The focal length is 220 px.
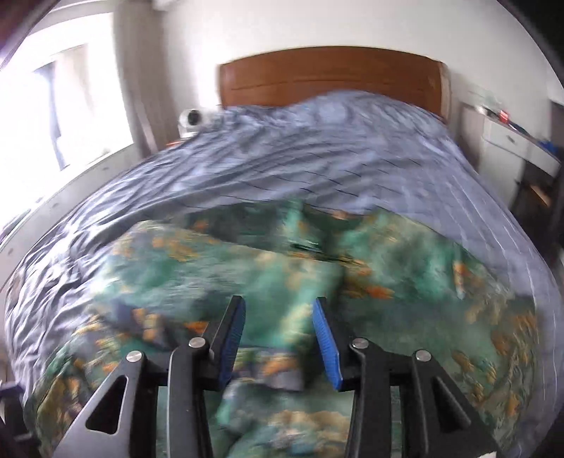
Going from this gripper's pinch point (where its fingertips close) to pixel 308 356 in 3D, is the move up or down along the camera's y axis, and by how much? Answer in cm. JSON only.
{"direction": "down", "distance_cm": 5.1}

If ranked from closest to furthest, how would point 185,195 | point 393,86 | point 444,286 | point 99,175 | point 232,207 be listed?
point 444,286 → point 232,207 → point 185,195 → point 393,86 → point 99,175

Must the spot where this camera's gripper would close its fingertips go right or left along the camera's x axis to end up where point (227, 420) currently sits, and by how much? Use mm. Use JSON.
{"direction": "left", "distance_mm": 38}

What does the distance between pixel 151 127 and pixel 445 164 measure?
233.8 cm

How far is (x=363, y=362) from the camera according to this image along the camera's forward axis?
6.2 cm

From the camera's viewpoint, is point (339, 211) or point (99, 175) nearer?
point (339, 211)

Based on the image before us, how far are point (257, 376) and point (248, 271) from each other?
113mm

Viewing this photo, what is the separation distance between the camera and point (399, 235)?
0.834 ft

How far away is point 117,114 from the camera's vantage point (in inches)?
57.54

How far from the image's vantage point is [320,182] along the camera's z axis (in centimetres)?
45.4

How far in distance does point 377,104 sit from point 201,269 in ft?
4.145

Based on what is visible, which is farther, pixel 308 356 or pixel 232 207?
pixel 232 207

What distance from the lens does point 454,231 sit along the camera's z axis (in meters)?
0.279

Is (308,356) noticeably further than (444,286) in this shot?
No

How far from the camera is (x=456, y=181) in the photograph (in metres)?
0.442

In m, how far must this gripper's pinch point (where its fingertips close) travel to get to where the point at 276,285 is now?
0.077

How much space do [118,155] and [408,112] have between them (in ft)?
7.863

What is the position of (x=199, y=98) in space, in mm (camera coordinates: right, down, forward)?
(-777, -1457, 1715)

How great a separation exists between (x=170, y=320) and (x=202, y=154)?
2.584 feet

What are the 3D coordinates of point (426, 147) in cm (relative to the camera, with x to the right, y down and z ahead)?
(62.9, -40.5, 68.8)

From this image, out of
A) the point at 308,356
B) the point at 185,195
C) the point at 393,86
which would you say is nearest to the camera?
the point at 308,356

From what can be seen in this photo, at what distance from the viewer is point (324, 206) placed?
38.9 cm

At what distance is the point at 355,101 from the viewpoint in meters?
0.969

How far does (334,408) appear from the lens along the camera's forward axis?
4.56 inches

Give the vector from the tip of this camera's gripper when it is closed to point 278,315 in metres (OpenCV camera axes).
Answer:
(0.000, 0.025, 0.050)

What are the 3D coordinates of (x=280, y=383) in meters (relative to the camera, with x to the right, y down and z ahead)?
(0.002, 0.103, 0.137)

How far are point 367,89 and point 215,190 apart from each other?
136.0cm
